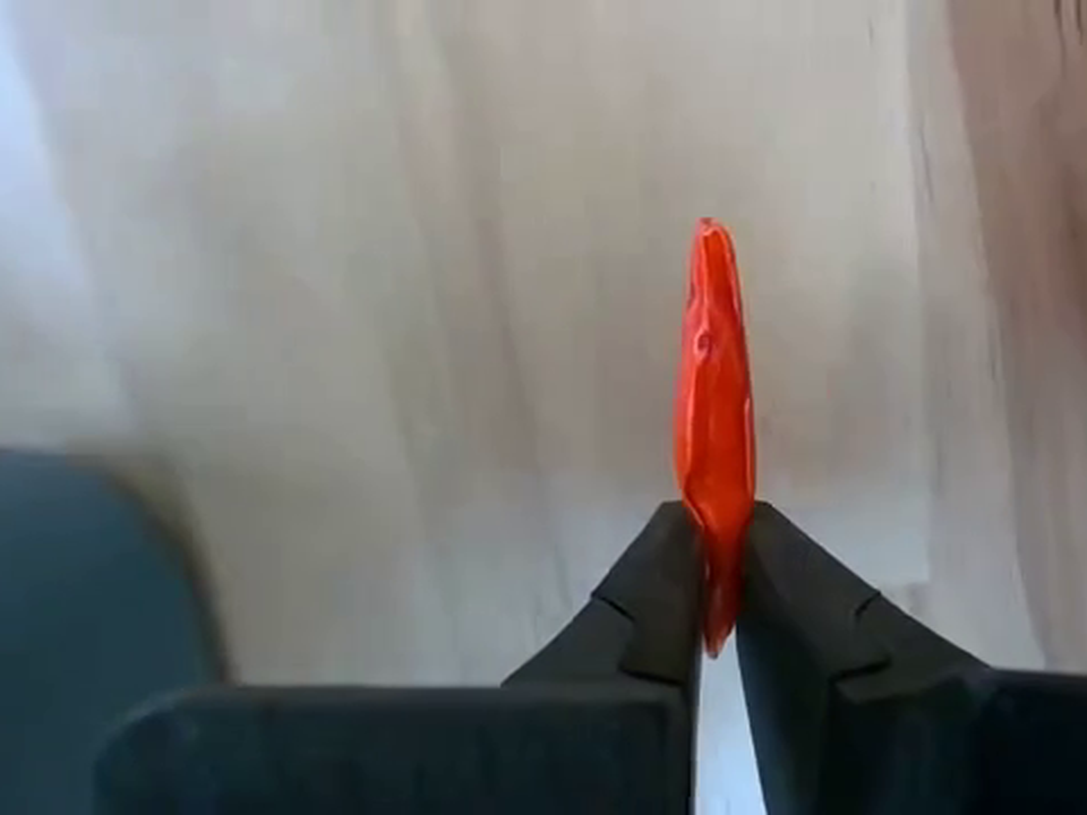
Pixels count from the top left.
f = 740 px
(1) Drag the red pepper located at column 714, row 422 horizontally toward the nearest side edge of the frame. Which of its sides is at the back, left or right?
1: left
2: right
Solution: 1
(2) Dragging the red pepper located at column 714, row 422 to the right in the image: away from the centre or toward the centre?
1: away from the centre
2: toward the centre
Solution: 1
